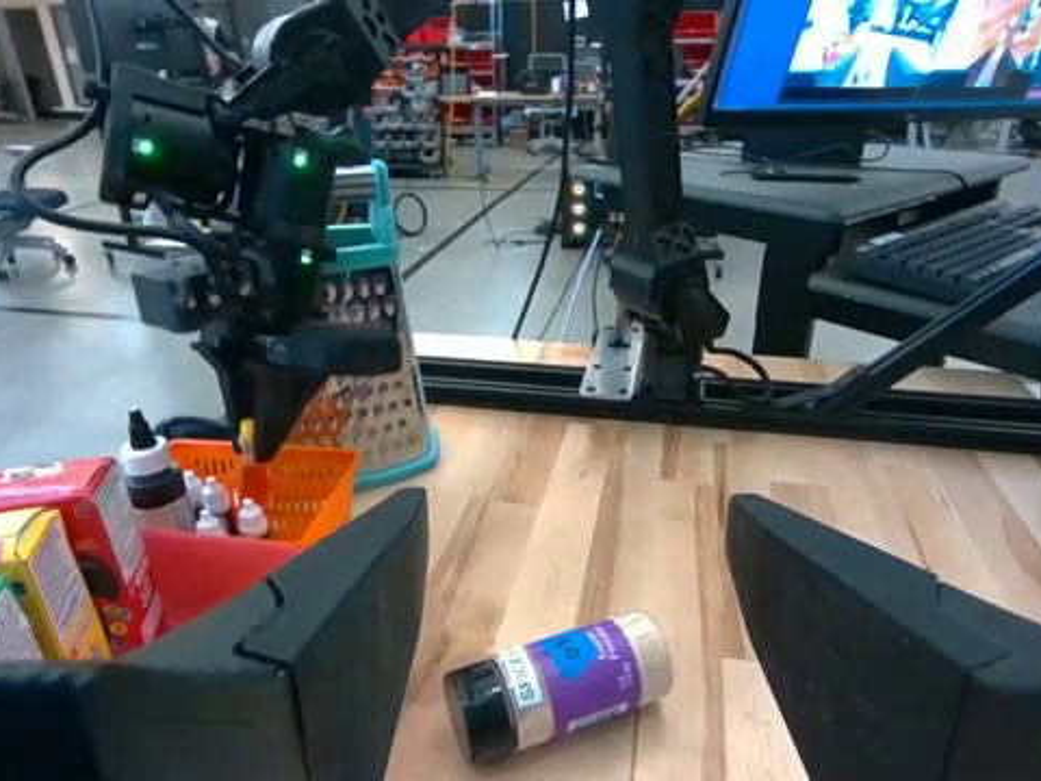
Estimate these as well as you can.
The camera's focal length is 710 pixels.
In real life, the small bottle near (564,682) is about 11.5 centimeters long.
In the depth comparison of the small bottle near (564,682) and the orange bin near (300,487), the closer one is the small bottle.
The segment joining the small bottle near (564,682) and the orange bin near (300,487) has a length of 26.9 centimeters.
In reality, the small bottle near (564,682) is 4.4 centimeters wide.
